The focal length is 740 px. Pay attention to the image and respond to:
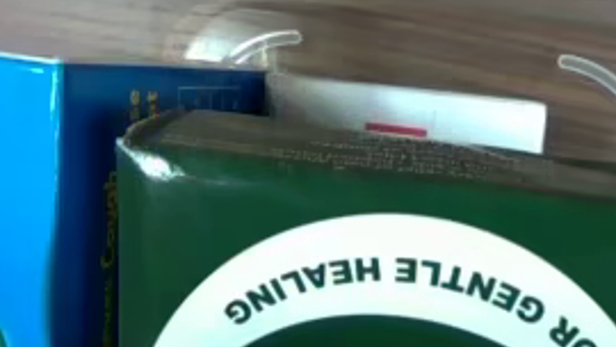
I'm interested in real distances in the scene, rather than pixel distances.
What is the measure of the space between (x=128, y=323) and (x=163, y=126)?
0.02 m

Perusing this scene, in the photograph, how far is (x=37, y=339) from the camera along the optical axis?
0.08 meters

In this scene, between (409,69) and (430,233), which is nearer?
(430,233)

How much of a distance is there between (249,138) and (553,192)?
0.03 metres

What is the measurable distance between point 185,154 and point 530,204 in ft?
0.11

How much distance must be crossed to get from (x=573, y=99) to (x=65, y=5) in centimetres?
11.5

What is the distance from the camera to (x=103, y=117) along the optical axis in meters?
0.08

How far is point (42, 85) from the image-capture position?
0.08 m

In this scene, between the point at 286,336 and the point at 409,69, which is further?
the point at 409,69

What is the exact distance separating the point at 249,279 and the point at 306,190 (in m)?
0.01

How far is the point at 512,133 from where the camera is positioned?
146mm

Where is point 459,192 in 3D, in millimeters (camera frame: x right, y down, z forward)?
(14, 2, 68)

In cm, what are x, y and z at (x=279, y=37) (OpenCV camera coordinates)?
(-0.6, -3.0, 16.4)

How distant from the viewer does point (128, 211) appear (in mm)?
76

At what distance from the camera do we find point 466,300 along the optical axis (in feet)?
0.23

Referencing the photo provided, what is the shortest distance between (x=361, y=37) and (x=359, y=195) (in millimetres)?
95

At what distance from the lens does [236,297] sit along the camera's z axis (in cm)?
7.4

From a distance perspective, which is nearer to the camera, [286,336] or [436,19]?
[286,336]

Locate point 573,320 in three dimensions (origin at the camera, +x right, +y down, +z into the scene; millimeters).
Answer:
(25, 14, 68)

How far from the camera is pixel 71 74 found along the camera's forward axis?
0.08 meters

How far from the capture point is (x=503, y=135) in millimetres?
146
